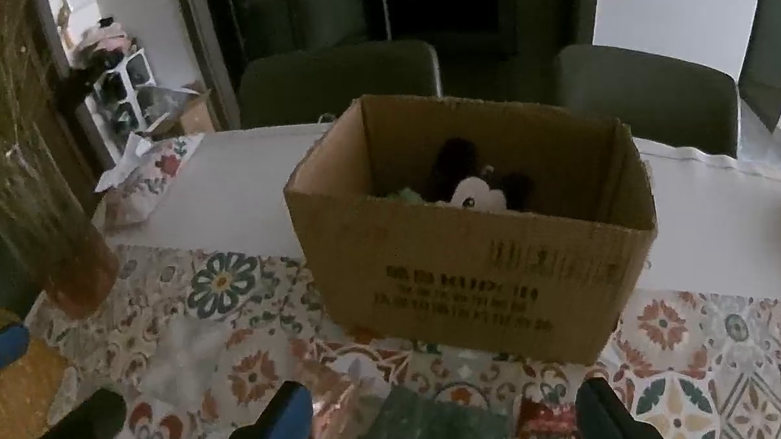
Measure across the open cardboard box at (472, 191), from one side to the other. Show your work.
Real size ≈ 20.5 cm
Edge pixels: (453, 346), (484, 100)
Size in pixels = √((484 − 453)² + (346 − 100)²) = 248 px
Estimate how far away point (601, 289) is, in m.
0.23
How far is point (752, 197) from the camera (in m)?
0.45
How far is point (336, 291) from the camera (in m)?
0.31
